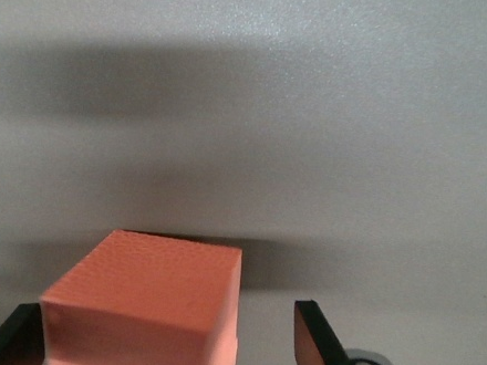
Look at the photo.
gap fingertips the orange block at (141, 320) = 3 cm
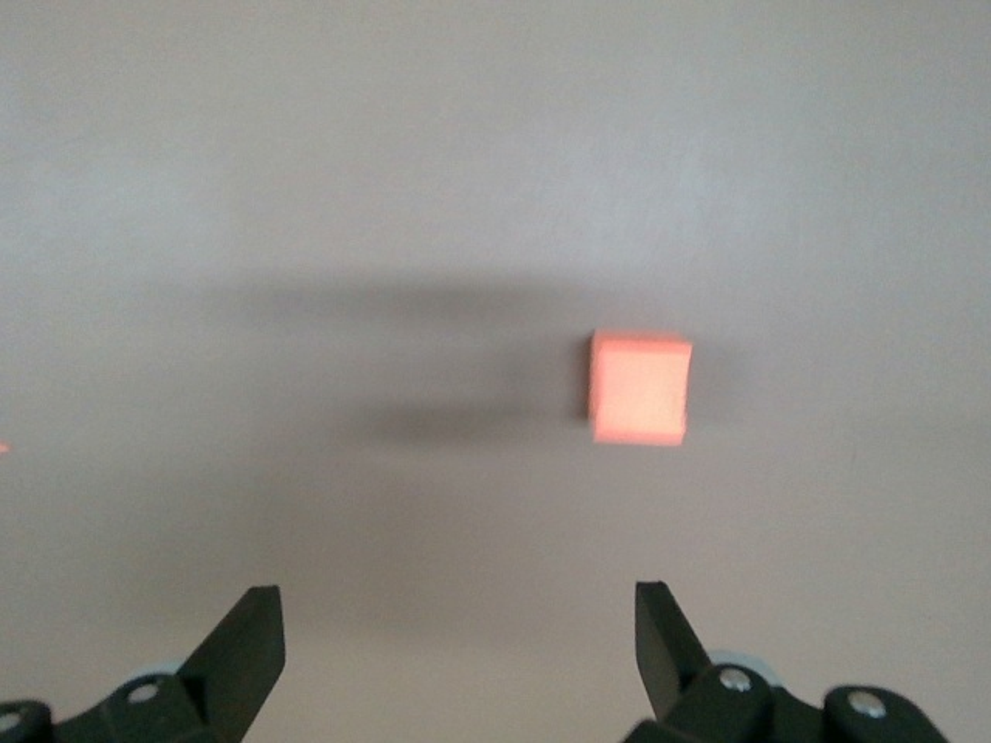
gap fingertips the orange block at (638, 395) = 27 cm
